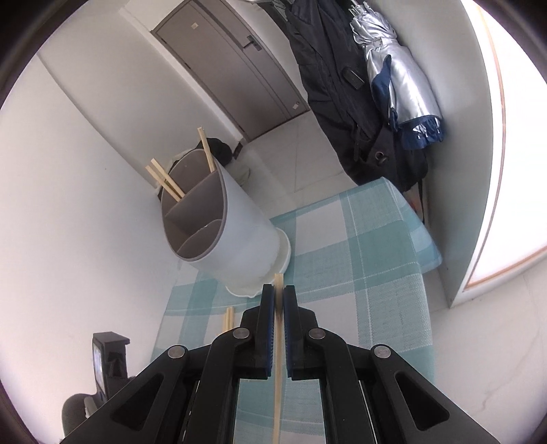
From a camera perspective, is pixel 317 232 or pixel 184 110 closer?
pixel 317 232

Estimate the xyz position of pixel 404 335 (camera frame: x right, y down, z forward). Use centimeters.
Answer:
(10.8, 8.5, 14.4)

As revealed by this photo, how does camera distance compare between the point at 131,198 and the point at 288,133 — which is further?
the point at 288,133

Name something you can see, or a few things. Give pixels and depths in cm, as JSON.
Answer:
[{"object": "grey door", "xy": [239, 61], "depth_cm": 161.2}, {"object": "holder", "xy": [232, 239], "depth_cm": 21.1}, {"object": "silver umbrella", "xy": [397, 79], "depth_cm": 17.0}]

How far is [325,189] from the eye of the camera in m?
1.02

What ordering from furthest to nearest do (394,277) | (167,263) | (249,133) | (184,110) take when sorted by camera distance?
(249,133) → (184,110) → (167,263) → (394,277)

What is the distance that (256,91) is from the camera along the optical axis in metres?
1.90

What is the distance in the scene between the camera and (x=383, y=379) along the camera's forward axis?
51mm

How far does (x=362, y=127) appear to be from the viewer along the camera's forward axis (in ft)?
0.92

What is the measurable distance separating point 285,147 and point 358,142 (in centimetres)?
147.9

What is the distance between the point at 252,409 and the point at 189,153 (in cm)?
31.0

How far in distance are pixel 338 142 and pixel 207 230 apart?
10.69 inches

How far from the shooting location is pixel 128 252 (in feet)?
3.02

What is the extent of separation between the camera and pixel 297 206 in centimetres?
106.8

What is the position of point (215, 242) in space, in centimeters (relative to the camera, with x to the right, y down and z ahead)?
(-6.3, 0.5, 20.2)

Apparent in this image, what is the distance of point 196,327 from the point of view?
0.984ft

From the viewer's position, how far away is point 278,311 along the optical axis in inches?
4.45

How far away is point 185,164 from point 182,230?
8.6cm
